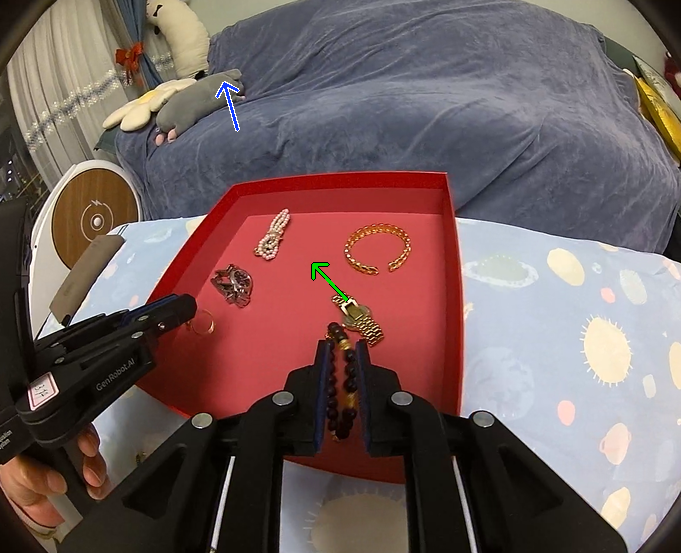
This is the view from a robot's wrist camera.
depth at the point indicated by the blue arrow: 85.3 cm
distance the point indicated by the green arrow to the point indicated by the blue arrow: 114.1 cm
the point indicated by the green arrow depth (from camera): 24.4 cm
